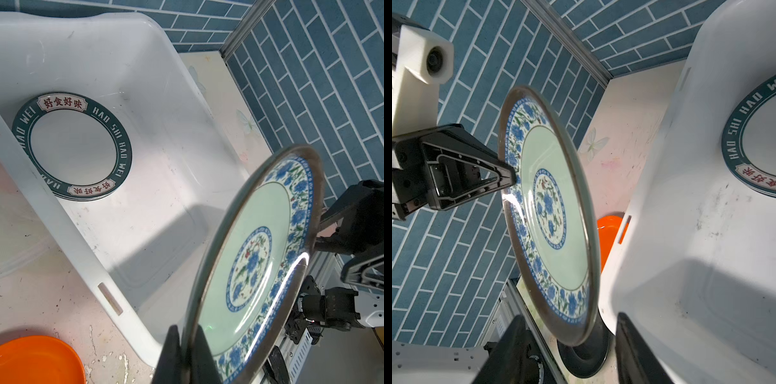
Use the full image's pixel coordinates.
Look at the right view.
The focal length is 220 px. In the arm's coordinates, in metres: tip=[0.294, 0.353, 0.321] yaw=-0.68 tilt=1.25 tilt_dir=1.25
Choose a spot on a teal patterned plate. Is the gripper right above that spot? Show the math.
Teal patterned plate: at (550, 205)
Where the gripper would land: (746, 350)
Offset right in the picture ≈ -0.030 m
Offset up in the picture ≈ 0.081 m
Picture right, in the arm's axes = (cos(yaw), sin(yaw)) = (cos(-0.68), sin(-0.68)) = (0.778, -0.629)
Picture up, in the arm's axes = (-sin(yaw), cos(yaw)) = (0.629, 0.778)
Move = offset right × picture right + offset up × picture up = -0.030 × (0.778, -0.629) + 0.081 × (0.629, 0.778) = (0.028, 0.082) m
Target = tip + move = (0.294, 0.353) + (0.028, 0.082) = (0.322, 0.435) m
Distance to move = √(0.028² + 0.082²) = 0.087 m
Lined up (within 0.02 m)? 0.087 ≥ 0.02, so no
